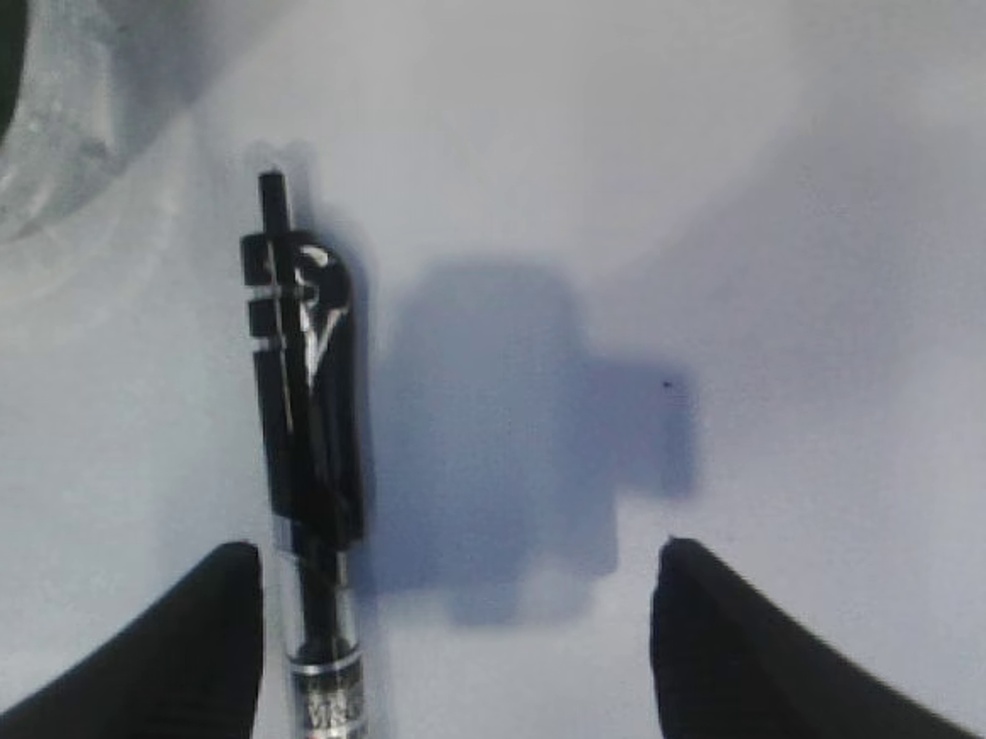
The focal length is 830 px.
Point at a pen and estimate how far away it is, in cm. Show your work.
Position in the image: (301, 304)
Endpoints: (269, 498), (361, 489)
Size in pixels = √((361 - 269)² + (498 - 489)²) = 92 px
Real size ≈ 1.4 cm
Depth = focal length · real size / size in pixels = 830 · 1.4 / 92 = 12.6 cm
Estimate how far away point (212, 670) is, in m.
0.097
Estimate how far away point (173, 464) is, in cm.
13.1
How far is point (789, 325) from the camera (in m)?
0.133
